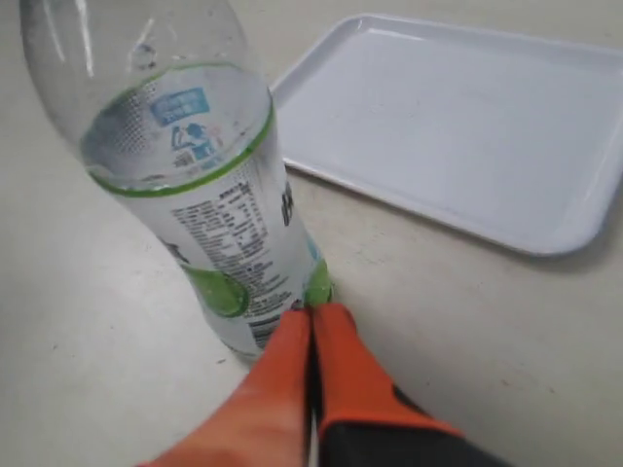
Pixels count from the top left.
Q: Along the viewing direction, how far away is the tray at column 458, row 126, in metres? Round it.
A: That's 0.33 m.
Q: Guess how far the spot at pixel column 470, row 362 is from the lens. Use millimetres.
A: Roughly 230 mm from the viewpoint.
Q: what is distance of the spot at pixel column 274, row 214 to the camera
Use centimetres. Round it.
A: 18 cm.
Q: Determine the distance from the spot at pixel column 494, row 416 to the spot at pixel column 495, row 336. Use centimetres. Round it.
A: roughly 4 cm
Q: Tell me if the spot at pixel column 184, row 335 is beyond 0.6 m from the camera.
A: no
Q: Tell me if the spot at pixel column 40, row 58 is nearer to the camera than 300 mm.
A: yes
